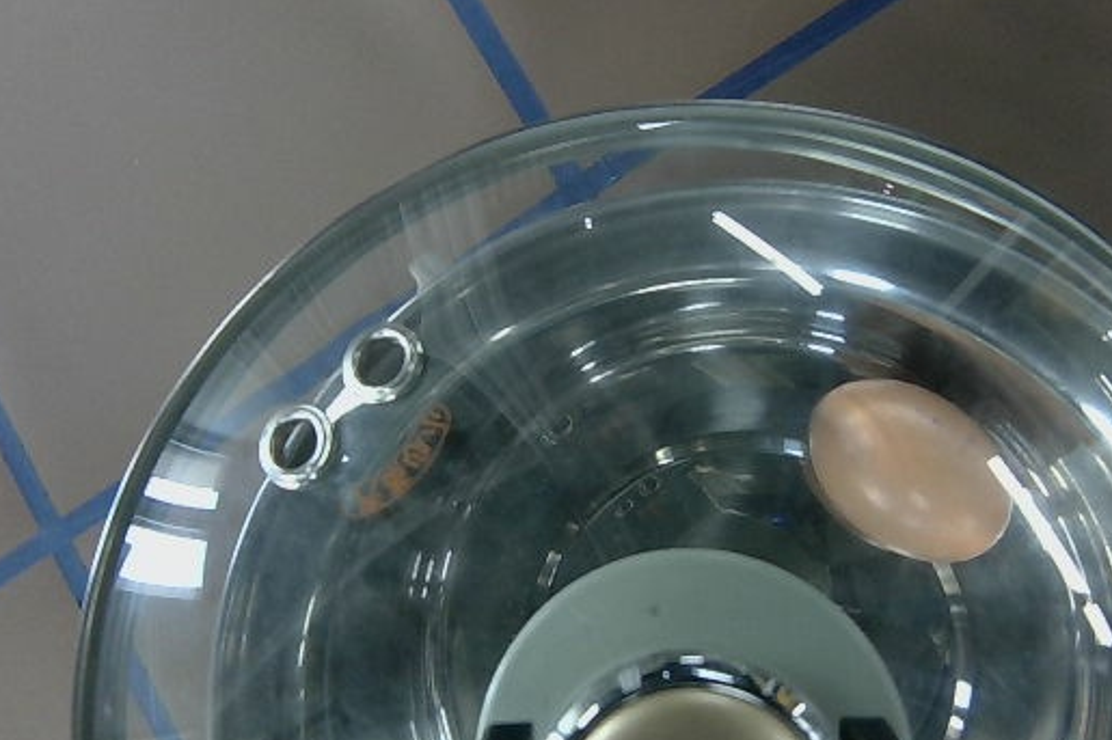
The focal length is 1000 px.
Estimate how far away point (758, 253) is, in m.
0.22
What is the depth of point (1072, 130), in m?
0.33
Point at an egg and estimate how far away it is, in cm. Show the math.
Pixel: (899, 458)
Edge pixels: (810, 422), (1007, 520)
Size in pixels = sqrt((1007 - 810)^2 + (520 - 422)^2) = 220 px
Physical size ≈ 5.5 cm
Depth = focal length * physical size / size in pixels = 1000 * 5.5 / 220 = 25.0 cm
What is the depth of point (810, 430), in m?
0.27
